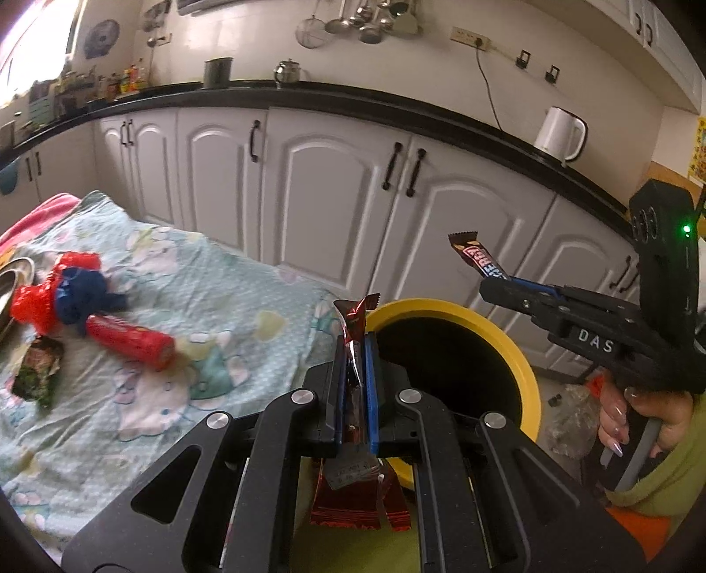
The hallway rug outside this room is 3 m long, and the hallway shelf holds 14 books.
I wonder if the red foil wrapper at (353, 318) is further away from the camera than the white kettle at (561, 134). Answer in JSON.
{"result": false}
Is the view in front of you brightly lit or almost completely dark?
Brightly lit
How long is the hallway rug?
3 m
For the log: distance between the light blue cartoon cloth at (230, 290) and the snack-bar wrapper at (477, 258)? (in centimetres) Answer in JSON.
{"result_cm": 23.3}
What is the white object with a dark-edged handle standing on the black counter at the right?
A kettle
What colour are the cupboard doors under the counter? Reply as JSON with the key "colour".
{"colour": "white"}
